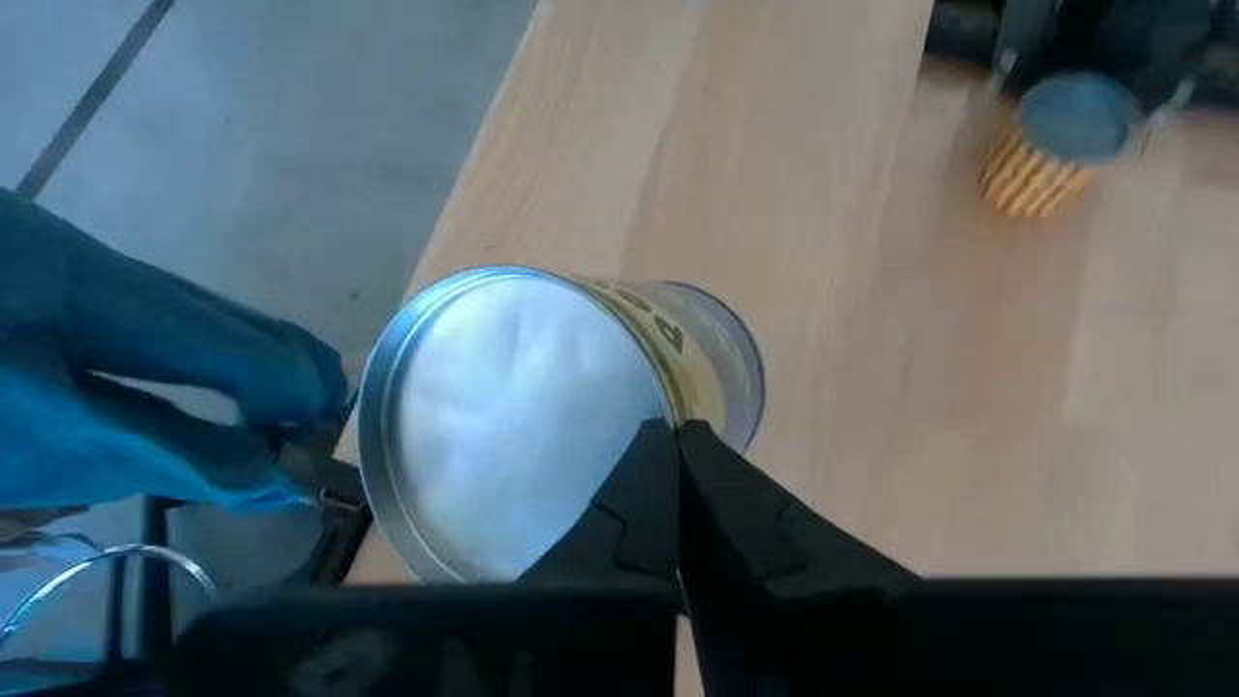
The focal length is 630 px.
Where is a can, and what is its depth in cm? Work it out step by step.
Position in the image: (1065, 138)
Edges: (1019, 106), (1093, 180)
Size in the image = sqrt((1093 - 1019)**2 + (180 - 106)**2) = 105 px
Physical size ~ 6.2 cm
Distance = focal length * physical size / size in the image = 630 * 6.2 / 105 = 37.2 cm
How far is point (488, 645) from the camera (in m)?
0.034
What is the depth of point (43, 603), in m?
1.183
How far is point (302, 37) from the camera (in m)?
1.671
